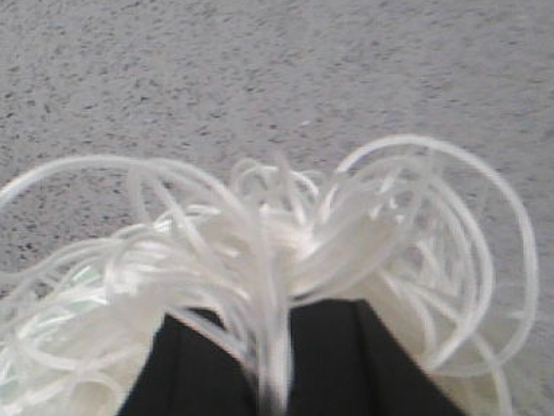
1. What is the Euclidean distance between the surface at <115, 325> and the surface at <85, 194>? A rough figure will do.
~17 cm
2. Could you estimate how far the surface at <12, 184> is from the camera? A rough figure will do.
~35 cm
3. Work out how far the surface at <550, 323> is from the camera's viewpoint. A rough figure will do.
~32 cm
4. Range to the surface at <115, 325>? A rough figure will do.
~20 cm
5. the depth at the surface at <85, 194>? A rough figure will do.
~35 cm
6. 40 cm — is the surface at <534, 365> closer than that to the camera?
yep
